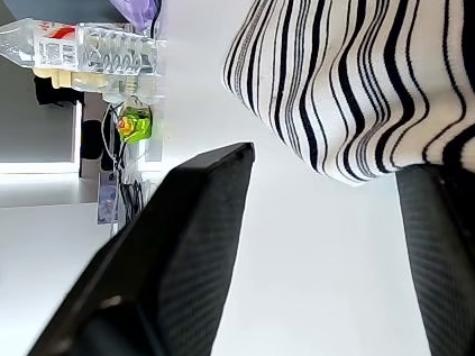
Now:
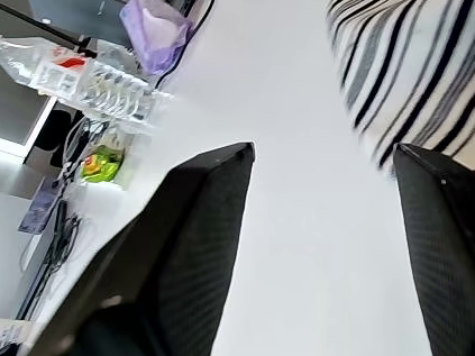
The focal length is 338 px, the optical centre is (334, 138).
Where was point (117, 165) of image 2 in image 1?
[148, 120]
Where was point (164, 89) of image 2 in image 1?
[159, 36]
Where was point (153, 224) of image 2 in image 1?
on the gripper
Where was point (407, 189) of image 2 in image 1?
on the gripper
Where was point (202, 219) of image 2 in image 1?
on the gripper
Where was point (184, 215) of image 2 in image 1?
on the gripper
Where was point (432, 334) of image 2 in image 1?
on the gripper
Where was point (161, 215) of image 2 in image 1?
on the gripper
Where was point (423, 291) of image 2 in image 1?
on the gripper
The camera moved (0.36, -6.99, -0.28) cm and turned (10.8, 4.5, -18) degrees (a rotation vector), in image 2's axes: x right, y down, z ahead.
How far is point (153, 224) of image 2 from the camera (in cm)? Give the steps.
Match in image 1: it moves with the camera, so can't triangulate
Estimated depth ≈ 6.2 cm
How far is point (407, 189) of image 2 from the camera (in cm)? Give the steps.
Match in image 1: it moves with the camera, so can't triangulate
Estimated depth ≈ 9.4 cm
